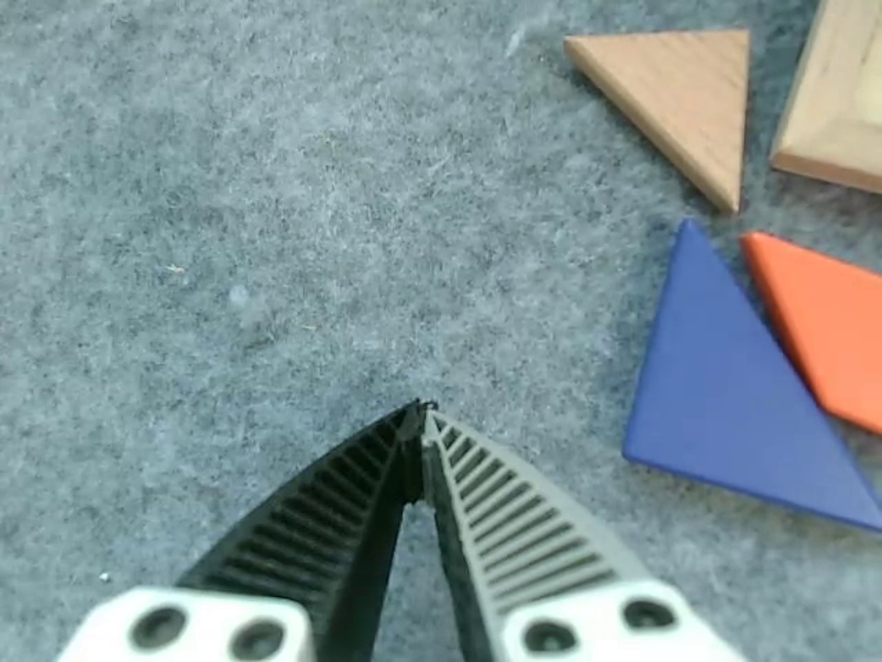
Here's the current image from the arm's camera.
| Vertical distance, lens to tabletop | 0.13 m |
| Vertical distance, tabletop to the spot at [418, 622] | 0.00 m |
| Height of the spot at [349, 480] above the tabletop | 0.03 m |
